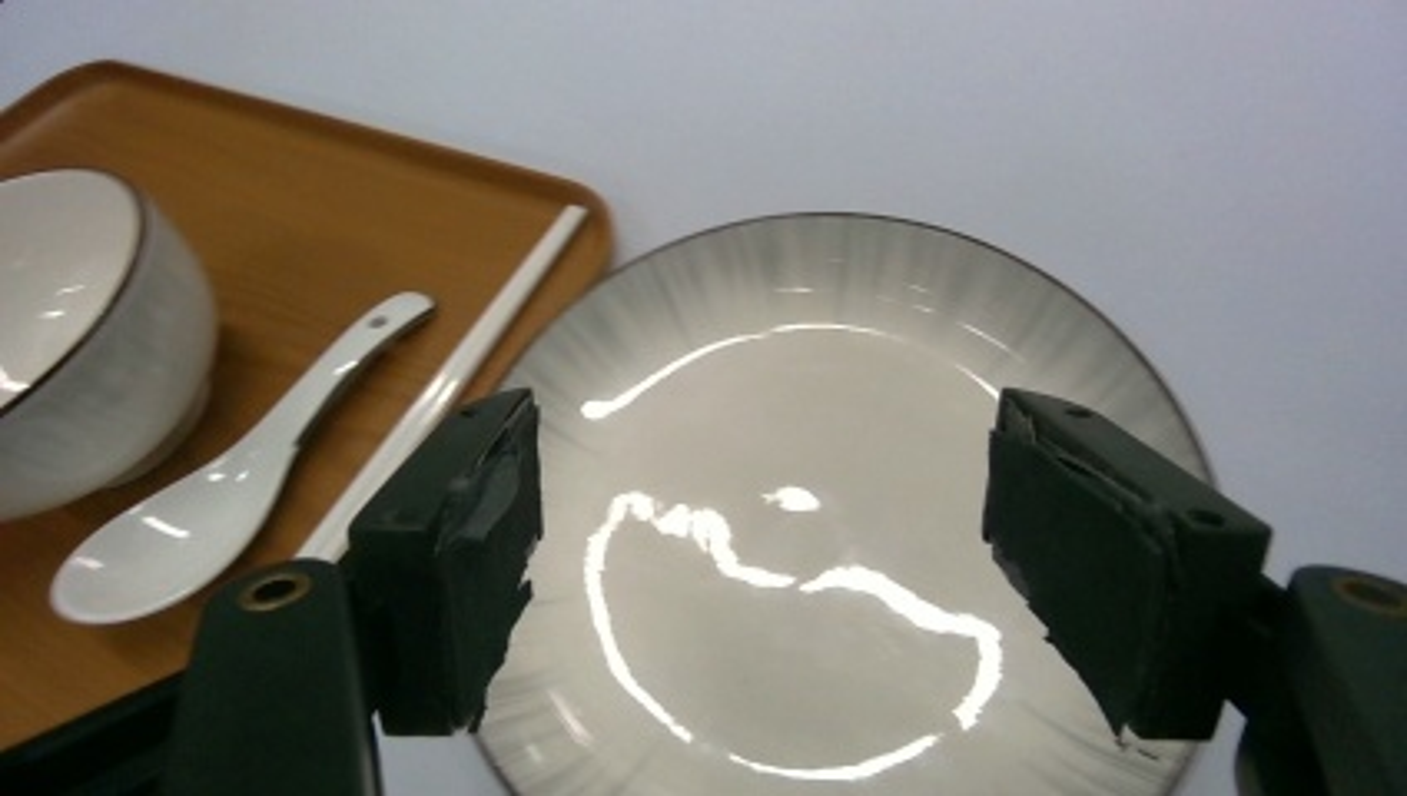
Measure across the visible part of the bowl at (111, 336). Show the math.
Physical size ≈ 9.9 cm
Edges: (107, 174), (107, 485)
Size in the image = 485 − 174 = 311 px
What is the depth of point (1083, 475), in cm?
7.9
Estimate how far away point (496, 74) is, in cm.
34.3
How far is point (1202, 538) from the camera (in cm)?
6.4
